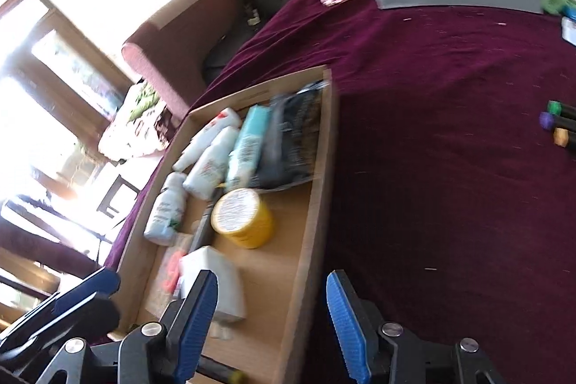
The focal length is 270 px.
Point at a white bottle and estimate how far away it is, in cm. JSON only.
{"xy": [228, 117], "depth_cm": 30.5}
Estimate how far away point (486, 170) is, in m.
0.15
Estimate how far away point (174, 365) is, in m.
0.07
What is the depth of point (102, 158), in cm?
260.7
